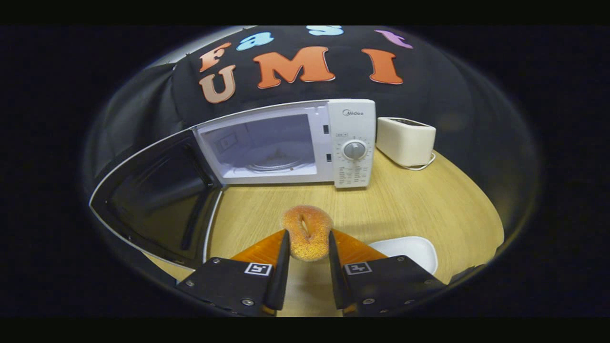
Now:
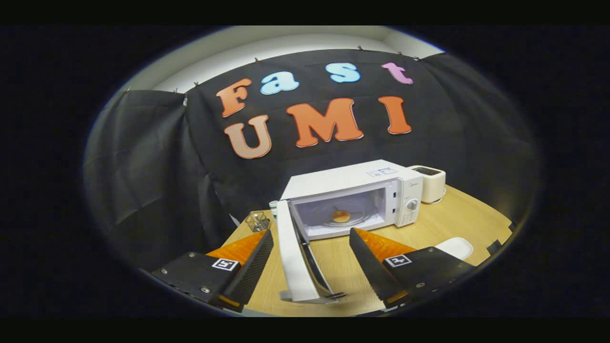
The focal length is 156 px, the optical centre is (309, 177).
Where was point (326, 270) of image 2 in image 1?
[222, 223]
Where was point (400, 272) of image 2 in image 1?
on the gripper
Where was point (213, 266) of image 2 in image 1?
on the gripper
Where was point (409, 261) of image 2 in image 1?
on the gripper
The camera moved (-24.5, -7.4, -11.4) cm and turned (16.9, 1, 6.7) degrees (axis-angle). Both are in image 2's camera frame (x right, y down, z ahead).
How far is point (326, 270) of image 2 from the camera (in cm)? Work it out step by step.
Same point in image 1: (222, 223)
Lens distortion: too large to triangulate
Estimated depth ≈ 37.7 cm
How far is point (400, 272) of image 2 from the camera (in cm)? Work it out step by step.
Same point in image 1: it moves with the camera, so can't triangulate
Estimated depth ≈ 5.8 cm
